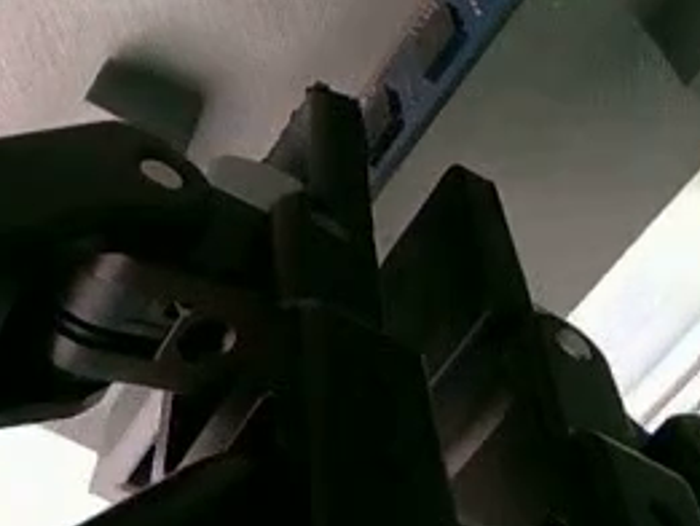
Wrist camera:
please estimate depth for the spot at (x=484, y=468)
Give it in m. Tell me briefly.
0.116 m, roughly.

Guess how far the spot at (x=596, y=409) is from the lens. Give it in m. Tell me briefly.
Estimated at 0.118 m.

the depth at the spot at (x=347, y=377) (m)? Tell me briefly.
Maybe 0.094 m.

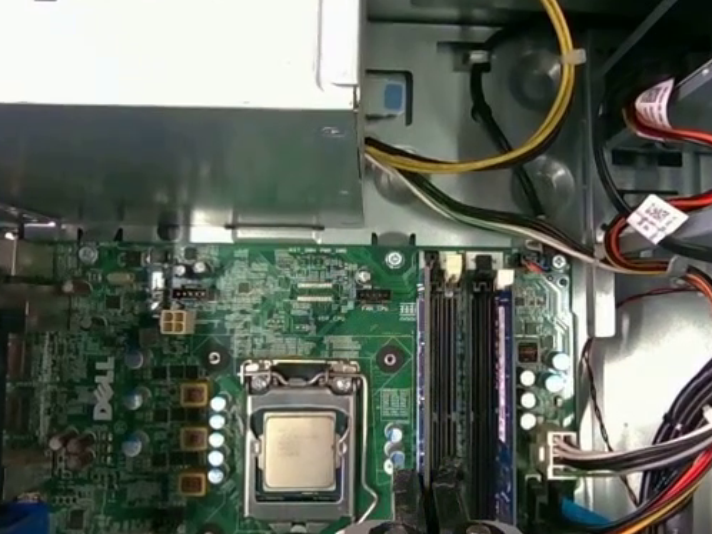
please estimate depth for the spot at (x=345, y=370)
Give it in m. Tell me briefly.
0.241 m, roughly.

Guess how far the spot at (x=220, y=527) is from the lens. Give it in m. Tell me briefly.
Estimated at 0.238 m.

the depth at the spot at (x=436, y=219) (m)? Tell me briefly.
Maybe 0.257 m.

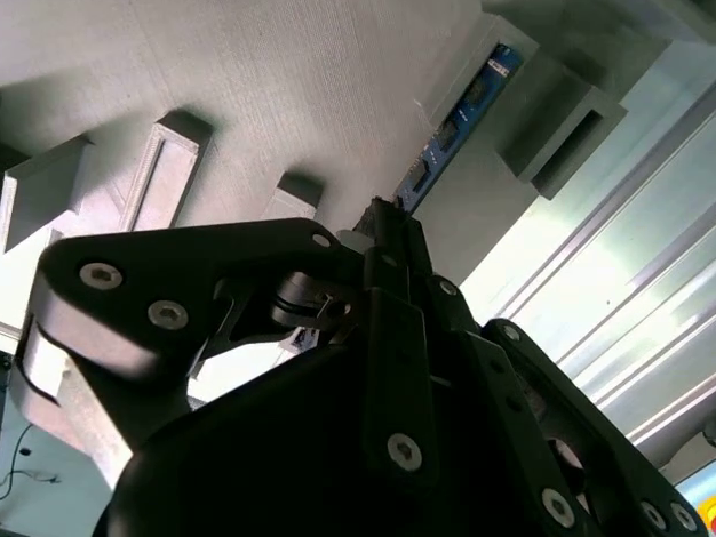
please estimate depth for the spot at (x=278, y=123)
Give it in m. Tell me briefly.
0.165 m, roughly.

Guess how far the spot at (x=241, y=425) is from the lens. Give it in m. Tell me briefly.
Estimated at 0.066 m.

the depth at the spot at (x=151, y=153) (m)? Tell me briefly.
Maybe 0.161 m.

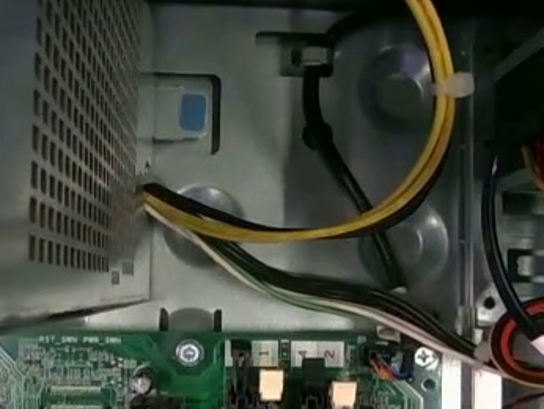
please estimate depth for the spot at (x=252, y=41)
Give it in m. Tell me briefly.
0.213 m, roughly.

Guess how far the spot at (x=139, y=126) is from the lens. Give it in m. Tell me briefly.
Estimated at 0.174 m.

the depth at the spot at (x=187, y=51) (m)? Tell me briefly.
Maybe 0.210 m.

